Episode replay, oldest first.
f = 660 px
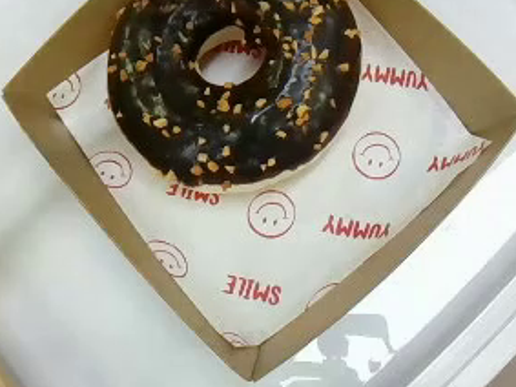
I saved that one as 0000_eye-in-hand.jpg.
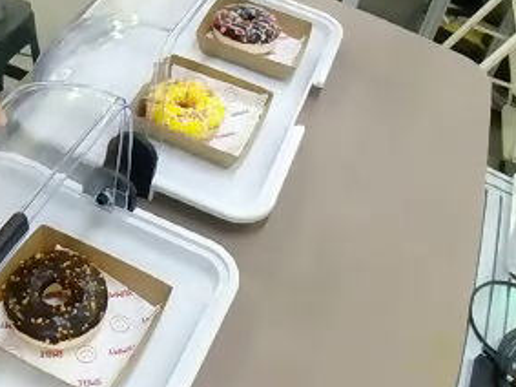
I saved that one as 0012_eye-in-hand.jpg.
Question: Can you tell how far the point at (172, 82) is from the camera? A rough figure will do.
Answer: Around 0.77 m

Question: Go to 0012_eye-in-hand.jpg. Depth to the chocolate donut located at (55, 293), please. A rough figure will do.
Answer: Around 0.56 m

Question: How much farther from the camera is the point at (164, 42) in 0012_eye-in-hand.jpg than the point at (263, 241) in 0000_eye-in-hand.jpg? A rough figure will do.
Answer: 0.36 m

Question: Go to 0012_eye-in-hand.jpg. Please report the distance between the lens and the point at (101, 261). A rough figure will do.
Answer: Around 0.60 m

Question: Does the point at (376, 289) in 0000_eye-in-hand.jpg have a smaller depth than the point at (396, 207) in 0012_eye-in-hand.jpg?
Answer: Yes

